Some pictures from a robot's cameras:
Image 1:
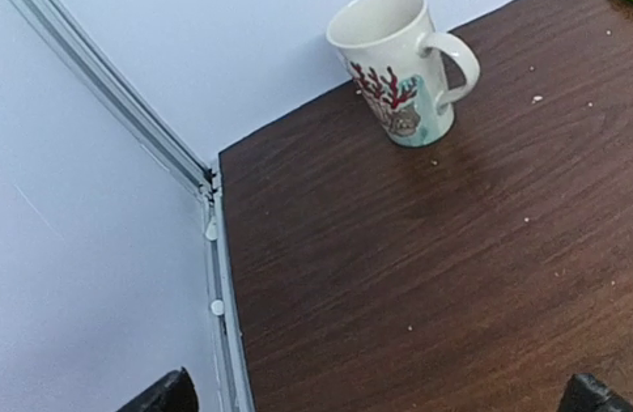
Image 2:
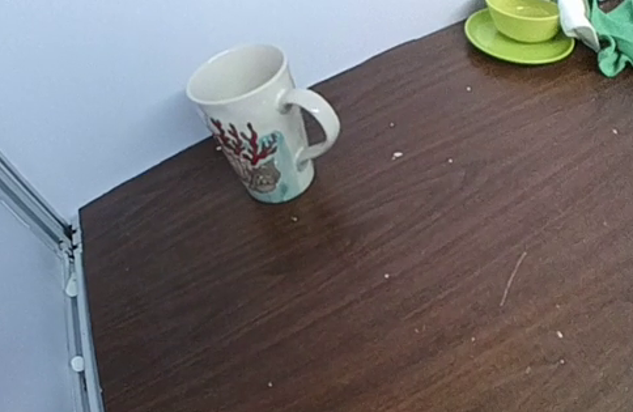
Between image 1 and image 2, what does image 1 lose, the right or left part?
right

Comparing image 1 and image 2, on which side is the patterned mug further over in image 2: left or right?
left

